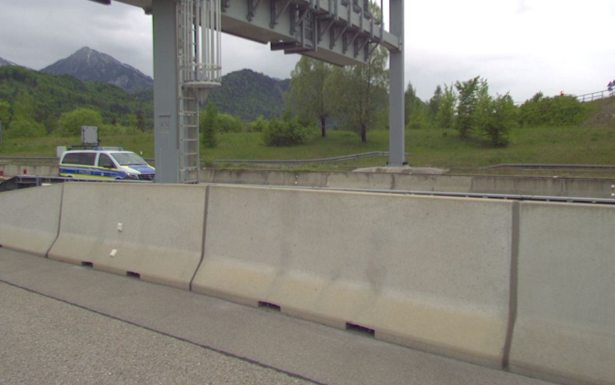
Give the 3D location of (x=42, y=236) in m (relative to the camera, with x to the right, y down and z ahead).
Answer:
(-4.26, 0.67, 8.24)

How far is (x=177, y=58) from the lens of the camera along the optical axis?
9.99 m

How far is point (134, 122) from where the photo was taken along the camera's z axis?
2621 inches

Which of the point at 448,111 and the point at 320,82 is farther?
the point at 448,111

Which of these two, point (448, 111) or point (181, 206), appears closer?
point (181, 206)

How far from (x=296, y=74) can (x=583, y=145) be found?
31835 millimetres

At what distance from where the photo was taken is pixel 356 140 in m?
56.5

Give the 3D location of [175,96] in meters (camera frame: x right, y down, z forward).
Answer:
(-2.68, -1.90, 10.11)

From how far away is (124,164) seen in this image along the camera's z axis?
21757 mm

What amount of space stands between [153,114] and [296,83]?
49657 mm

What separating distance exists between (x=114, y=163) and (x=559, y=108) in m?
54.3

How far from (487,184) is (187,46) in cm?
1492

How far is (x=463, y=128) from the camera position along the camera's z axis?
172 feet

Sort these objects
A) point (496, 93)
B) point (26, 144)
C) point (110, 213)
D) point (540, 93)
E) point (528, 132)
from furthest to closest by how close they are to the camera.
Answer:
point (26, 144), point (540, 93), point (528, 132), point (496, 93), point (110, 213)

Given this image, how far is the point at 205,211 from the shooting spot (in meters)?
5.80

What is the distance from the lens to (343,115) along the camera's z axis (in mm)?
50846

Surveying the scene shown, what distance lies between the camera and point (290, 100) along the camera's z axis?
5781cm

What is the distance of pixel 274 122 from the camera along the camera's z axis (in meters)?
56.1

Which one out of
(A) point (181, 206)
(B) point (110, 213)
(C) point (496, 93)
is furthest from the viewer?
(C) point (496, 93)

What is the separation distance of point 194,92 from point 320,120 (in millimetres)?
49142

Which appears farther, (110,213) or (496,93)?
(496,93)

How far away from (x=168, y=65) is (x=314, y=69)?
155ft

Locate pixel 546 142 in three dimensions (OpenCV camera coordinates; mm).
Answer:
(24780, -5005, 50491)
